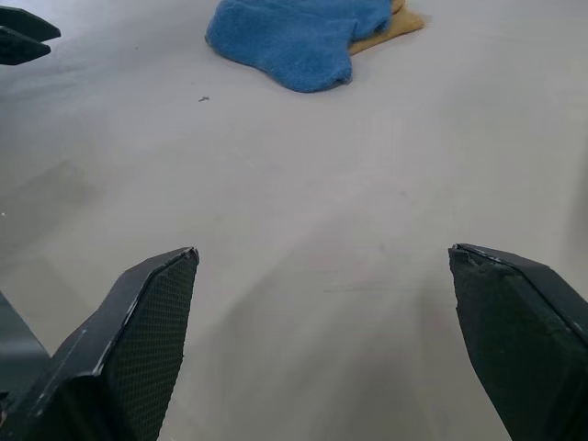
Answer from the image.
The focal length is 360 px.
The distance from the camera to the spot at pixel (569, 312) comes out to 6.1 centimeters.
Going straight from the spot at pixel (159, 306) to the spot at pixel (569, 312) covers 7.6 centimeters.
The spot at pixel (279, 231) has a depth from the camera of 17.7 centimeters.
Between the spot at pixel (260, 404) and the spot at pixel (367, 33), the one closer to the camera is the spot at pixel (260, 404).
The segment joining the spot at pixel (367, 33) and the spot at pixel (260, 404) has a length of 29.3 centimeters.
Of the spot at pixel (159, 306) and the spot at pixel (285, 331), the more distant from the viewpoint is the spot at pixel (285, 331).
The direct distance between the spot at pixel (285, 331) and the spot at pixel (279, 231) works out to 5.2 centimeters.
